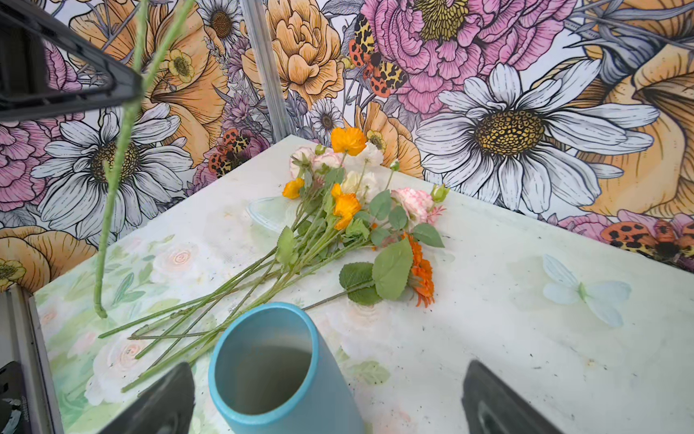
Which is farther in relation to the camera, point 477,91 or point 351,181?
point 351,181

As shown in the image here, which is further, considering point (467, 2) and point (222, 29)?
point (222, 29)

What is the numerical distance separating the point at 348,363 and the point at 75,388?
401 millimetres

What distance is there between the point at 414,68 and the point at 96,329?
2.366 feet

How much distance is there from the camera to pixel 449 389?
13.32 inches

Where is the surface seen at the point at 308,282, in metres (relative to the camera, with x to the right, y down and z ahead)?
(-0.069, 0.107, 0.466)

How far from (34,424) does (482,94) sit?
2.671 ft

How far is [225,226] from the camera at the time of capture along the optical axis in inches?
23.02

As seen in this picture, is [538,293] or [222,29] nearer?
[538,293]

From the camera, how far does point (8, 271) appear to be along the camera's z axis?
0.50 m

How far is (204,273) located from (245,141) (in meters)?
0.46

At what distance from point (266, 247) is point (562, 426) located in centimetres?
47.9

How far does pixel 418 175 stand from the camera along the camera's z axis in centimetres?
67.4

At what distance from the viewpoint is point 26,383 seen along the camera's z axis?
370 millimetres

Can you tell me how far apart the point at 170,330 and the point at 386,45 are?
0.62 m

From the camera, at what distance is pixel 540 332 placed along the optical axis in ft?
1.25

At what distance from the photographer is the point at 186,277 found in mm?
494

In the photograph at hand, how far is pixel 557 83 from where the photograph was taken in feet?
1.39

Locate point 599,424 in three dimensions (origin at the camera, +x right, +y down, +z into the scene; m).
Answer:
(0.269, 0.207, 0.308)

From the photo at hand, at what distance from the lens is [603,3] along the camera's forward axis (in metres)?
0.36

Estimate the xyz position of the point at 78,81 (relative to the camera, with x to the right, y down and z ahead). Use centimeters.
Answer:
(-52.0, -24.5, 49.4)

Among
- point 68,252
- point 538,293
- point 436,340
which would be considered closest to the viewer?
point 436,340

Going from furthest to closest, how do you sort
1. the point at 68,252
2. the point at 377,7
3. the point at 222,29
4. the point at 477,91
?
1. the point at 222,29
2. the point at 68,252
3. the point at 377,7
4. the point at 477,91
